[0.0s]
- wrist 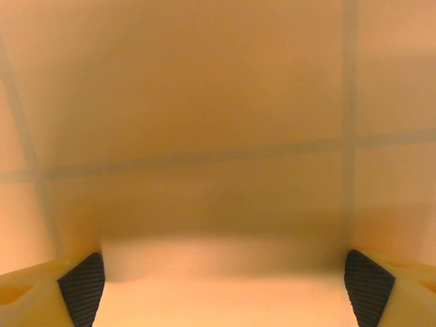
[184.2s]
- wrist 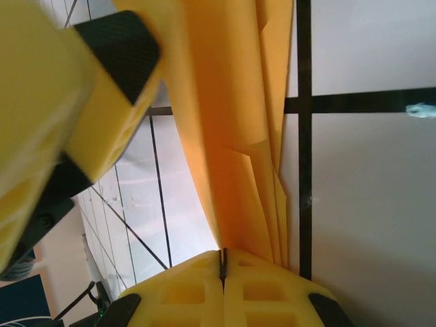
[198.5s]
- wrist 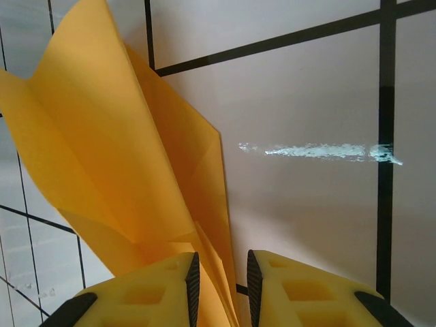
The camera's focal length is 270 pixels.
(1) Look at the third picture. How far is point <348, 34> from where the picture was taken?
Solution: Estimated at 0.082 m.
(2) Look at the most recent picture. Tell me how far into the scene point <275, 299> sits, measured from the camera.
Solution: About 0.061 m from the camera.
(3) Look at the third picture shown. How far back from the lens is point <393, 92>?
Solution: 0.077 m, roughly.
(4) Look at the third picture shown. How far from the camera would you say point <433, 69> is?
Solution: 0.072 m from the camera.
